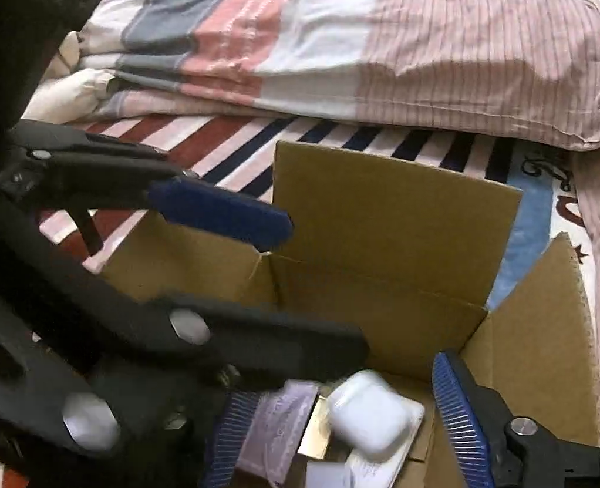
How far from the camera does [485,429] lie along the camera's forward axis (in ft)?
0.224

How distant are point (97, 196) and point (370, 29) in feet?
1.489

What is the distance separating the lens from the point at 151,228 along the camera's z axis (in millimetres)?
154

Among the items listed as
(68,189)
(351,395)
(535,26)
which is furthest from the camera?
(535,26)

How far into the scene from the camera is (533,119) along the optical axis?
354 mm

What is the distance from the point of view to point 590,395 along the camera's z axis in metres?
0.075

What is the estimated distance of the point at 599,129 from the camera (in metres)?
0.293

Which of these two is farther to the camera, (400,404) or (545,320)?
(400,404)

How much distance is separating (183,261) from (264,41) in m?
0.477

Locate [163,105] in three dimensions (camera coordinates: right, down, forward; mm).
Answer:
(-252, -250, 591)

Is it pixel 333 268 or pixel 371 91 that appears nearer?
pixel 333 268

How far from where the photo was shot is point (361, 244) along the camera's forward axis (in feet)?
0.624

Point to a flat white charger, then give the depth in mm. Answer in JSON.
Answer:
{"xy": [379, 477], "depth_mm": 185}

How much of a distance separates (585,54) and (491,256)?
0.353 meters

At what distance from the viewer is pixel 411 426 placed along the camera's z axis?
0.199 meters

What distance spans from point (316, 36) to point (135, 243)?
0.448m

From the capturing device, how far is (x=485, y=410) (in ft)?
0.248

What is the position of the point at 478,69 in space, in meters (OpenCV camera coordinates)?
(0.208, -0.215, 0.361)
